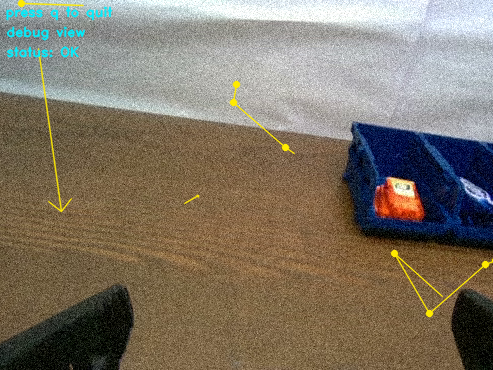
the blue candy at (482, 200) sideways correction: Right 22.1 cm.
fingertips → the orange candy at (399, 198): 32.2 cm.
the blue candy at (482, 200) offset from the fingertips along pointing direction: 29.7 cm.
